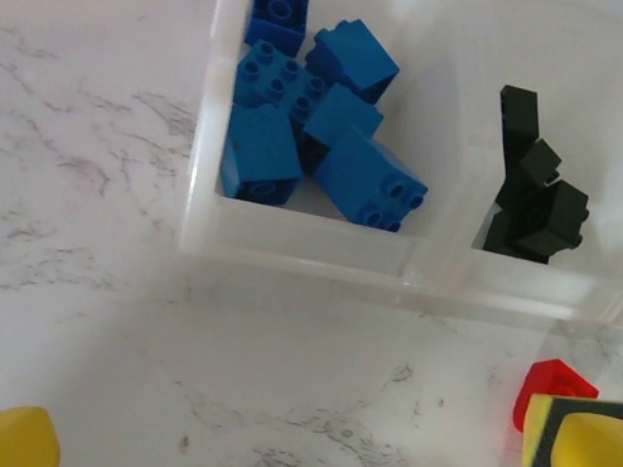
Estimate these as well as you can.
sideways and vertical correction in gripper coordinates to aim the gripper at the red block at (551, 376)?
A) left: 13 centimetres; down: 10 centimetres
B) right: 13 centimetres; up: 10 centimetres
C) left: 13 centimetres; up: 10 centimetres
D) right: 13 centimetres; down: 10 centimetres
D
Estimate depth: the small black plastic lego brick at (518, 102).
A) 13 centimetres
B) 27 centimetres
B
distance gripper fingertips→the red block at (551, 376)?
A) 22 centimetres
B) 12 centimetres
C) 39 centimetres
A
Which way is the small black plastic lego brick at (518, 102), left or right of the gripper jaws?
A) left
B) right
B
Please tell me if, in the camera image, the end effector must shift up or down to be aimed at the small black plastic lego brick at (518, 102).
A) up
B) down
A
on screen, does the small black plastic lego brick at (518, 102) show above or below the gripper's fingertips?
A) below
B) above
B
